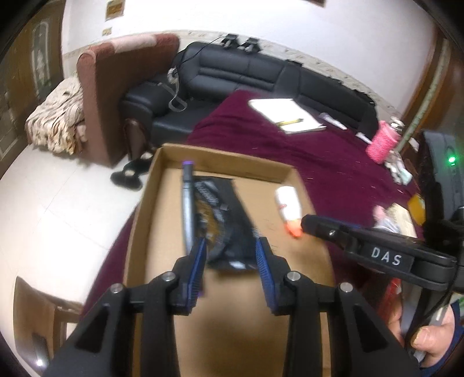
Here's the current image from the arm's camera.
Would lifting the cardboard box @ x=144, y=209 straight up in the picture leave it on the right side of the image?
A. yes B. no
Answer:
B. no
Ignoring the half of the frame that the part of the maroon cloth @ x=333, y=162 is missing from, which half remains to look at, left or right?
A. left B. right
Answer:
B. right
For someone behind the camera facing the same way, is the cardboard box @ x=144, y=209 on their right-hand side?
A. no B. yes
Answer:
A. no
